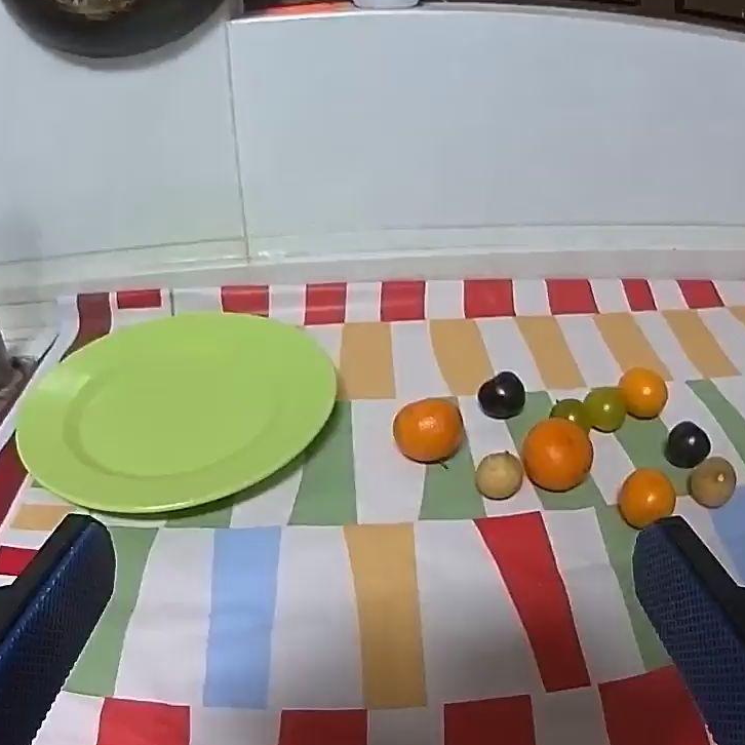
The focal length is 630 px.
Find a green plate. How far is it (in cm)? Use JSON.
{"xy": [184, 410], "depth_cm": 40.9}
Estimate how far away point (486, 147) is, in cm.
50.3
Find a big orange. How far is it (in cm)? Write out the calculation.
Position in the image: (554, 447)
Endpoints: (557, 418), (557, 491)
Span in pixels = 491 − 418 = 73 px
Actual span ≈ 4.1 cm
Depth = focal length × actual span ÷ span in pixels = 630 × 4.1 ÷ 73 = 35.4 cm
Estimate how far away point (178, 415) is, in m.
0.407
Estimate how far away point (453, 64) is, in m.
0.465
